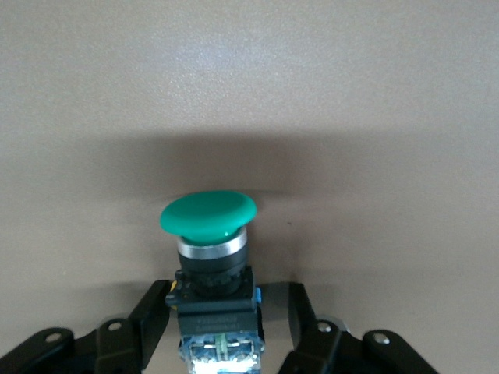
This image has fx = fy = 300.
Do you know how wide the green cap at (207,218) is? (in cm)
About 3.5 centimetres.
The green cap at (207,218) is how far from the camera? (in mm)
It's 113 millimetres away.
